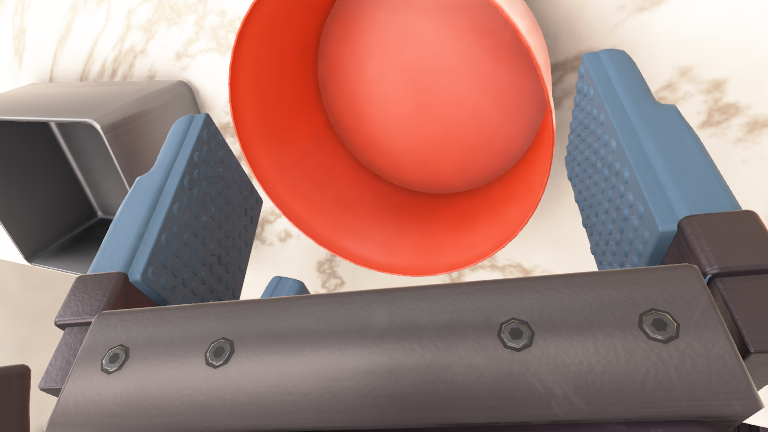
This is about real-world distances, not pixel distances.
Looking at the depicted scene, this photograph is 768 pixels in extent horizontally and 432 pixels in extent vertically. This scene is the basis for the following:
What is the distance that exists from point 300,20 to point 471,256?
14.1 cm

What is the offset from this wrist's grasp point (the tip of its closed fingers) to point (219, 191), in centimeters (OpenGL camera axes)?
(-4.8, -1.5, 0.6)

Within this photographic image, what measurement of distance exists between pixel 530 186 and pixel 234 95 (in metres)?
0.140

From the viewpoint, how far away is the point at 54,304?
80.78 inches

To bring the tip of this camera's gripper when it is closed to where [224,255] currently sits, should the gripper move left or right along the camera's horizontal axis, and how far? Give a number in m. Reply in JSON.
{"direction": "left", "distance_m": 0.046}

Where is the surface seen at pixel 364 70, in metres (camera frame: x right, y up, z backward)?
(-0.011, 0.081, -0.253)

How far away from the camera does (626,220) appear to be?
89 mm

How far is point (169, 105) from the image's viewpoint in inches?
11.43

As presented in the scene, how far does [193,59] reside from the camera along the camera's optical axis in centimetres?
29.6

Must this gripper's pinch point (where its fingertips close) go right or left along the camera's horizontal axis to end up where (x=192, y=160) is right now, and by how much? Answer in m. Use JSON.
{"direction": "left", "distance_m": 0.051}

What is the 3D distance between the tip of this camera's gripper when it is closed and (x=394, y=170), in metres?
0.152

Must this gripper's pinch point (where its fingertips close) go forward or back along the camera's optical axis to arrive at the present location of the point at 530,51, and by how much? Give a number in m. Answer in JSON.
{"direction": "forward", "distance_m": 0.022}

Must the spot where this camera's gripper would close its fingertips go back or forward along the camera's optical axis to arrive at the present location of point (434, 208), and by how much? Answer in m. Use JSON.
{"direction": "forward", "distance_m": 0.137}

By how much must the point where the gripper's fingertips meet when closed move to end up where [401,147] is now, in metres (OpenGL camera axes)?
(0.007, 0.019, -0.141)

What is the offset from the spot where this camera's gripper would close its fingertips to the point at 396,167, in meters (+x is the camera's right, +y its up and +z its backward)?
(0.004, 0.008, -0.150)

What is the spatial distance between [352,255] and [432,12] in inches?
5.03

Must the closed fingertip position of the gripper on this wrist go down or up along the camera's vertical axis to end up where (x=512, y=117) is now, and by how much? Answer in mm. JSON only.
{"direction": "up", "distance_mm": 29}

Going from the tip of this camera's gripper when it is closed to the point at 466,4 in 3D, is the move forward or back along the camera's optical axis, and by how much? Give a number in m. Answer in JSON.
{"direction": "forward", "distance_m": 0.086}

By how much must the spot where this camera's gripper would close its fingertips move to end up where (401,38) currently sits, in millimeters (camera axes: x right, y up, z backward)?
(6, 70, -107)

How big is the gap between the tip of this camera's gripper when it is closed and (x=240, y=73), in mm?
113
